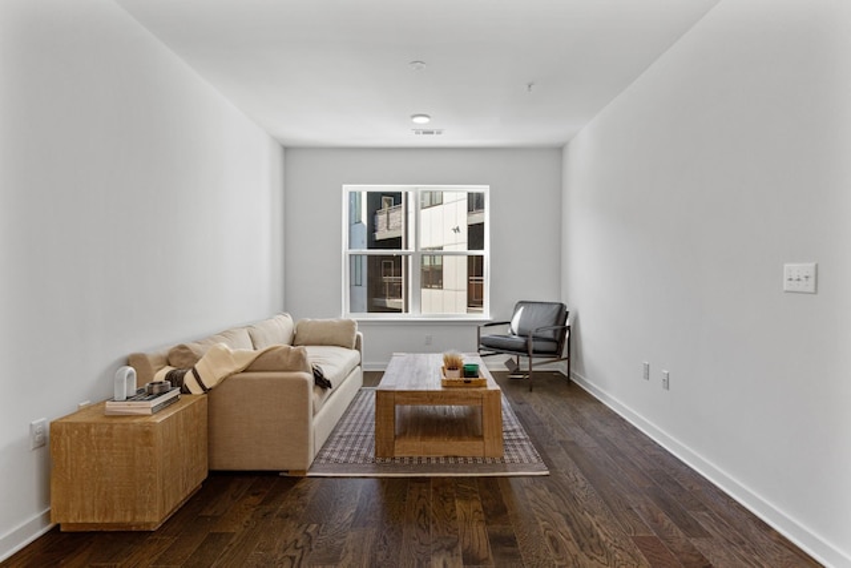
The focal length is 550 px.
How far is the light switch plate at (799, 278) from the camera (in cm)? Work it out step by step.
Edges: (782, 278), (816, 278)
Physical size ≈ 14.4 cm
Apparent size = 816 − 782 = 34 px
Depth = focal length × physical size / apparent size = 550 × 14.4 / 34 = 232.9 cm
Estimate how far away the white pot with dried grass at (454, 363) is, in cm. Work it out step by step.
Edges: (453, 351), (453, 378)
Physical size ≈ 17.4 cm
Apparent size = 378 − 351 = 27 px
Depth = focal length × physical size / apparent size = 550 × 17.4 / 27 = 354.4 cm
